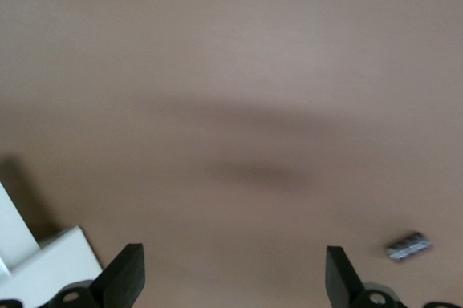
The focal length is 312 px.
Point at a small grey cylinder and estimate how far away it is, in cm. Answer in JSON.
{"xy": [408, 246], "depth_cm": 50.4}
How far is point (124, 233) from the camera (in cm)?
55.4
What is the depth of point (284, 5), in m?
0.461
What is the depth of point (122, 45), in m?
0.487
